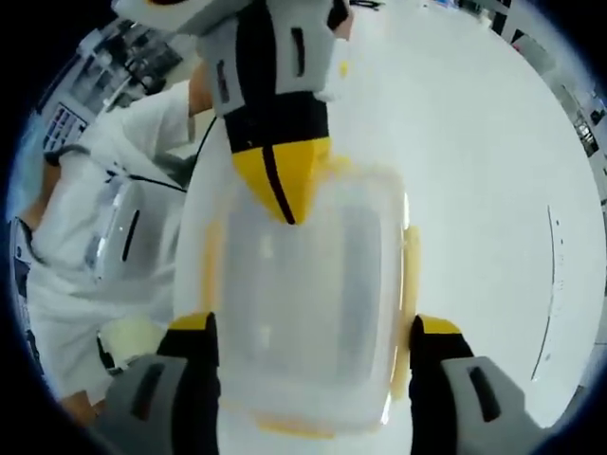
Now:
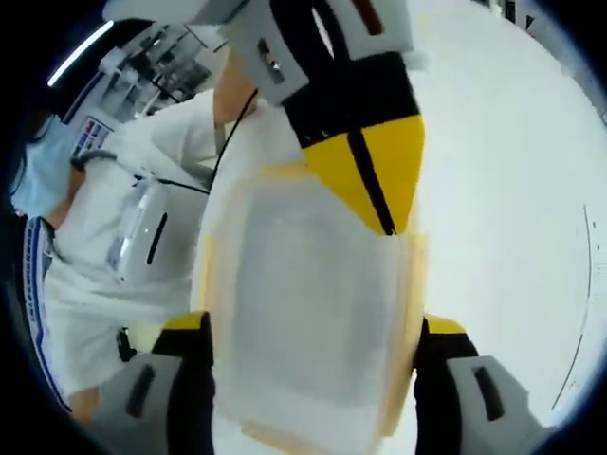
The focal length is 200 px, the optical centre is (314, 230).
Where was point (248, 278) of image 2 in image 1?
[237, 276]
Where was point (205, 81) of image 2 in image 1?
[175, 68]
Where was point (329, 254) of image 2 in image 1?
[320, 251]
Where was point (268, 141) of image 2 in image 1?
hidden
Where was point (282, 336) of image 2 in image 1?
[277, 331]
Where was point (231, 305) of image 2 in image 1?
[221, 304]
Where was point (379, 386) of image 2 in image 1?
[373, 368]
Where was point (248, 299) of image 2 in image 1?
[240, 297]
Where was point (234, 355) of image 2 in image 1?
[228, 355]
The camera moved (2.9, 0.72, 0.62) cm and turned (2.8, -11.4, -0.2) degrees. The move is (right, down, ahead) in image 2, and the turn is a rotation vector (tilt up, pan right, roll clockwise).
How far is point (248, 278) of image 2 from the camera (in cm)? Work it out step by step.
Match in image 1: (237, 276)
Lens distortion: small
With the camera's turn undone = (237, 276) rotated by (-2.8, 11.4, 0.2) degrees = (279, 283)
Shift in x = 279 - 248 = 31 px
Pixels from centre = 279 - 314 = -35 px
Depth = (focal length * move right - pixels from centre * move ahead) / shift = (200 * 2.9 - (-35) * 0.62) / 31 = (580 - (-21.7)) / 31 = 601.7 / 31 = 19.4 cm
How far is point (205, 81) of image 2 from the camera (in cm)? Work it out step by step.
Match in image 1: (175, 68)
Lens distortion: too large to triangulate
Depth by eye ≈ 204.9 cm
